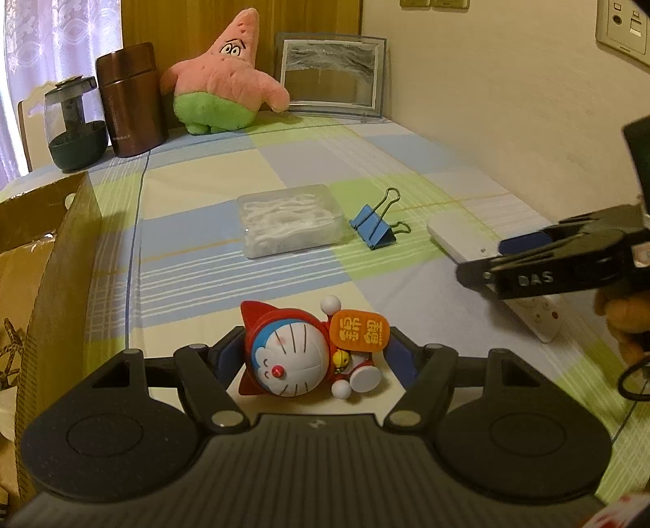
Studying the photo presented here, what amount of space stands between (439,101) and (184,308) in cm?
48.5

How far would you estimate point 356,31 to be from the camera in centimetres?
53.8

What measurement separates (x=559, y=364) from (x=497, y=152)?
12.51 inches

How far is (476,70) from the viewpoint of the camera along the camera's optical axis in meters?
0.339

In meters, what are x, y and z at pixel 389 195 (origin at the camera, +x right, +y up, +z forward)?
(0.081, 0.070, 0.326)

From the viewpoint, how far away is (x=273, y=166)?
375 mm

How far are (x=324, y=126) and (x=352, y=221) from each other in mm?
303

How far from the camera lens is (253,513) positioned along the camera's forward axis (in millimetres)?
34

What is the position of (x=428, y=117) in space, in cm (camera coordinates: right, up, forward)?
(19.9, 24.8, 47.0)

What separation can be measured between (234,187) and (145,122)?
26.0 cm

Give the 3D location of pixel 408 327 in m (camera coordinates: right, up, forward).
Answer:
(0.061, -0.046, 0.193)

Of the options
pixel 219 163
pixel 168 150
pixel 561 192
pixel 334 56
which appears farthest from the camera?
pixel 334 56

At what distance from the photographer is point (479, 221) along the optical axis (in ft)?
0.964

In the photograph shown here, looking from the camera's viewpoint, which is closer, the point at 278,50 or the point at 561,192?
the point at 561,192

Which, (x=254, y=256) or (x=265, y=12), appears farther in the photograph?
(x=265, y=12)

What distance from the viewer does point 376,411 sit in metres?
0.149

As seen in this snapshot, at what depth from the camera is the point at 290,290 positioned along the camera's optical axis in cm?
21.7

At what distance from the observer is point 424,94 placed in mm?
458

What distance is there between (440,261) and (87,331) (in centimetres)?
29.3

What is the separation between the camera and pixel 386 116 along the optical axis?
22.58 inches

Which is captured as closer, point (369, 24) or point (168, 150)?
point (168, 150)

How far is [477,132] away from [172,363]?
47.3 centimetres

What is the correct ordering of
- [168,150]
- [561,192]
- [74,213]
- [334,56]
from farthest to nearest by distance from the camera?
[334,56] > [168,150] > [561,192] > [74,213]
